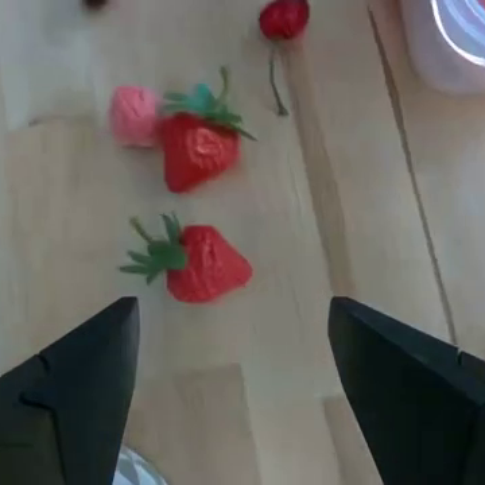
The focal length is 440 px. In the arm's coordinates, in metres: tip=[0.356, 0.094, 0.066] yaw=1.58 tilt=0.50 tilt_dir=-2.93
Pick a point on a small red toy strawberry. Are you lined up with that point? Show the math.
Small red toy strawberry: at (208, 268)
Going straight down, the gripper lands at: (250, 309)
Error right in the image ~ -0.015 m
Error up in the image ~ 0.016 m
Image right, in the arm's axes = (cos(yaw), sin(yaw)) = (cos(1.58), sin(1.58)) = (-0.009, 1.000)
Image up, in the arm's axes = (-sin(yaw), cos(yaw)) = (-1.000, -0.009)
Move = error right * image right + error up * image up = -0.015 * (-0.009, 1.000) + 0.016 * (-1.000, -0.009) = (-0.016, -0.015) m
Goal = tip + move = (0.356, 0.094) + (-0.016, -0.015) = (0.340, 0.079) m
Length of the move = sqrt((-0.016)**2 + (-0.015)**2) = 0.022 m
Lined up (within 0.02 m)? 0.022 >= 0.02, so no
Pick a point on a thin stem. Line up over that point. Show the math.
Thin stem: at (274, 54)
Going straight down, the gripper lands at: (250, 309)
Error right in the image ~ 0.012 m
Error up in the image ~ 0.114 m
Image right, in the arm's axes = (cos(yaw), sin(yaw)) = (cos(1.58), sin(1.58)) = (-0.009, 1.000)
Image up, in the arm's axes = (-sin(yaw), cos(yaw)) = (-1.000, -0.009)
Move = error right * image right + error up * image up = 0.012 * (-0.009, 1.000) + 0.114 * (-1.000, -0.009) = (-0.114, 0.011) m
Goal = tip + move = (0.356, 0.094) + (-0.114, 0.011) = (0.242, 0.105) m
Length of the move = sqrt((-0.114)**2 + 0.011**2) = 0.115 m
Lined up before moving (within 0.02 m)? 0.115 >= 0.02, so no
